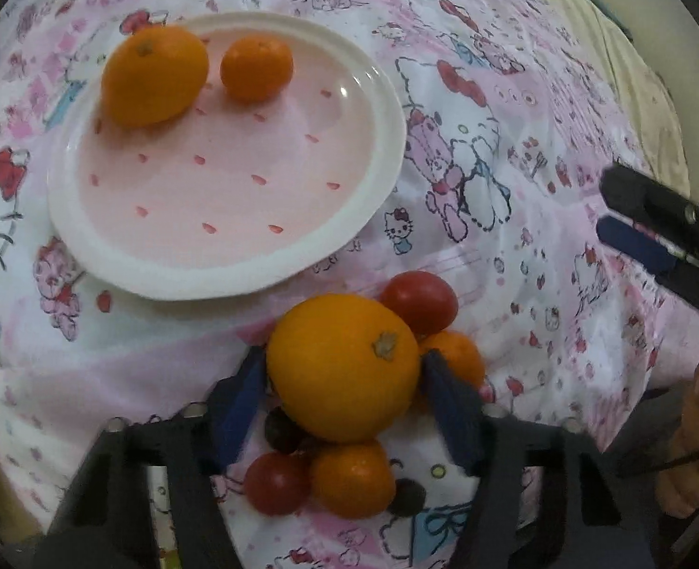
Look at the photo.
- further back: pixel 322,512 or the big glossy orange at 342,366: pixel 322,512
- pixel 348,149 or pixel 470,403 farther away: pixel 348,149
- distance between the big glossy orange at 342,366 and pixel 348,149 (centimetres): 11.4
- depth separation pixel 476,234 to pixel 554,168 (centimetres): 4.1
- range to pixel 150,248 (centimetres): 10.9
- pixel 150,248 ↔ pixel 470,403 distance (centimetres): 14.1
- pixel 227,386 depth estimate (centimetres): 8.5
